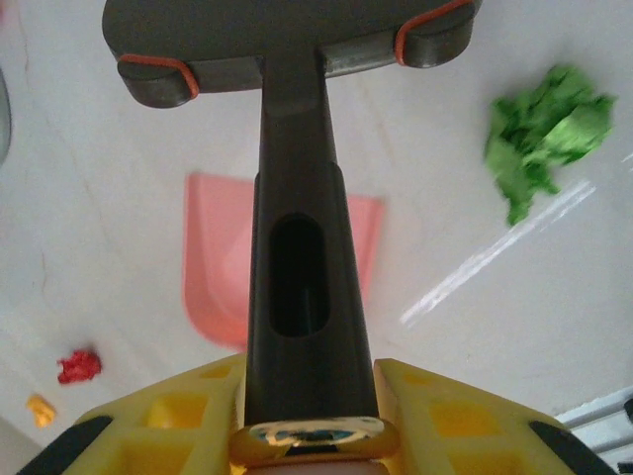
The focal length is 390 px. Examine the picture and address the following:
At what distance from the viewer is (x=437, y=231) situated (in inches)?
9.68

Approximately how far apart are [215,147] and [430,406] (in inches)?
9.40

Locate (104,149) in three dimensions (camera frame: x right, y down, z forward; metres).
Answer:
(-0.167, -0.069, 0.306)

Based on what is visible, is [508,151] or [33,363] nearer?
[508,151]

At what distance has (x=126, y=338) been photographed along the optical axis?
0.422 m

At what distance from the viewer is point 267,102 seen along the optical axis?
107 mm

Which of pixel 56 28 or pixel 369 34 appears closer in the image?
pixel 369 34

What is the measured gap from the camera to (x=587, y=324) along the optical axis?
243mm

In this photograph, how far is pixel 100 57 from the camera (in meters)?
0.267

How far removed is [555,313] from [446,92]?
15.6cm

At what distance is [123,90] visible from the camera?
0.898ft

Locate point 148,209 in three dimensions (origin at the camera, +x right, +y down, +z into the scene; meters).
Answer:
(-0.137, -0.023, 0.320)

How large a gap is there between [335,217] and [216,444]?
0.163 ft

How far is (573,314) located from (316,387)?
0.784 ft

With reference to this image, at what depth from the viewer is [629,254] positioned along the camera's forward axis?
8.47 inches

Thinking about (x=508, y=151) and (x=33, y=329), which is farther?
(x=33, y=329)

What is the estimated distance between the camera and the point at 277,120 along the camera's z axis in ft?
0.336

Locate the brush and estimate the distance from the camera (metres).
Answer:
(287,40), 0.119 metres
